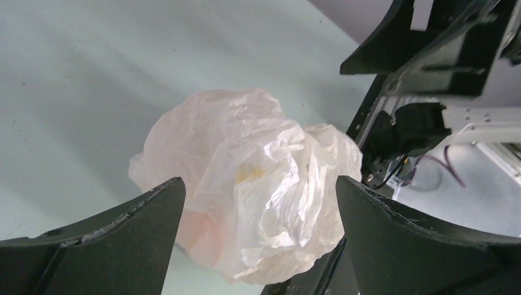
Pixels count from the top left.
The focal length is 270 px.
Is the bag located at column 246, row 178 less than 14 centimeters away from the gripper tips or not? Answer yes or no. yes
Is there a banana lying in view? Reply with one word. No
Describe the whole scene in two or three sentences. A crumpled, translucent whitish plastic bag sits on a pale surface between two dark gripper fingers. Dark equipment and a cable are visible on the right, out of focus against a light background.
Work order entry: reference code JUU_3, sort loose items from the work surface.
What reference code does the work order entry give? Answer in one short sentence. The reference code is JUU_3.
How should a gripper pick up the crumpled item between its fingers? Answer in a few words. Pinch a fold gently.
